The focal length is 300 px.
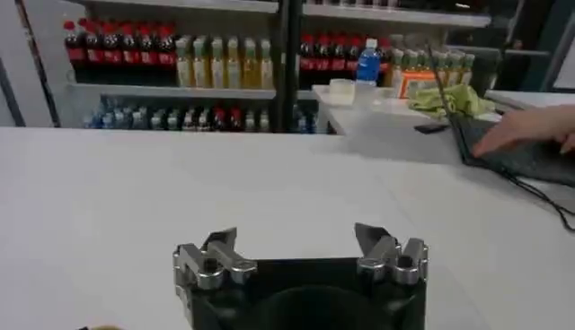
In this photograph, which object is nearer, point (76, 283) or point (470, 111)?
point (76, 283)

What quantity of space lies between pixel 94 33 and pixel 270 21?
0.802m

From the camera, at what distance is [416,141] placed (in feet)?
2.342

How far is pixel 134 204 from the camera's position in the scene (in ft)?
1.363

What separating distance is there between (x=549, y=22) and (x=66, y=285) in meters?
3.033

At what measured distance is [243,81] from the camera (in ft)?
4.414

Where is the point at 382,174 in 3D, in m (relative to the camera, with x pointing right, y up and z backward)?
(0.166, -0.007, -0.543)

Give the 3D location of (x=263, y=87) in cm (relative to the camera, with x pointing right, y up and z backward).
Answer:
(-12.5, 37.9, -135.4)

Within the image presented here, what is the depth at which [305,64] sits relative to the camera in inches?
52.21

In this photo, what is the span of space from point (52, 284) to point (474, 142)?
0.791 metres

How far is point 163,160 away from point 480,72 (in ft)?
4.965

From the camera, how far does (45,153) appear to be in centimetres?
53.9

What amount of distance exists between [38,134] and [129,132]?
0.591 feet

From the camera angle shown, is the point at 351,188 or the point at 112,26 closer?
the point at 351,188

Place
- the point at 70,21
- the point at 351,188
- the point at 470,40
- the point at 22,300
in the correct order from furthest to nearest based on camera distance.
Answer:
the point at 470,40 → the point at 70,21 → the point at 351,188 → the point at 22,300

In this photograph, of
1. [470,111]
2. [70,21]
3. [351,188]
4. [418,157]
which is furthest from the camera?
[70,21]

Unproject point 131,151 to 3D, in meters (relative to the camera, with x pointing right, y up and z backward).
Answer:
(-0.306, 0.037, -0.567)

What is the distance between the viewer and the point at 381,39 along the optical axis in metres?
1.397

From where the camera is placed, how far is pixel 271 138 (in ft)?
2.182

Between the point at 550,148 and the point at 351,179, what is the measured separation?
0.531 meters

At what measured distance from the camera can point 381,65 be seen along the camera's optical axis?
1377mm

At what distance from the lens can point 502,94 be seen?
1.257 m

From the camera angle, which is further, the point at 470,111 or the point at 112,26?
the point at 112,26
